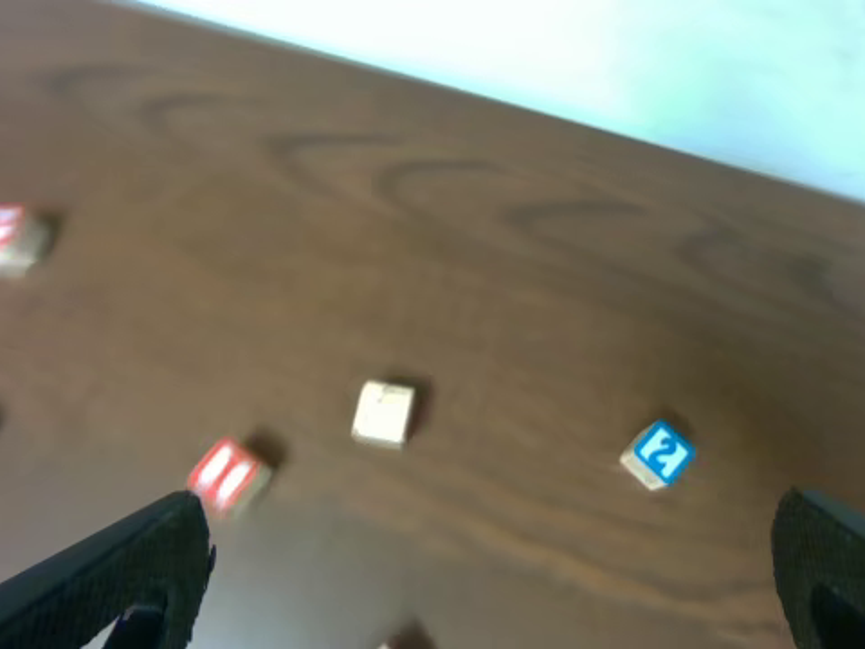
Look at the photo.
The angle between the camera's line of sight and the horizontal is 68 deg.
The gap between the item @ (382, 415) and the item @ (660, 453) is 13.6 cm.
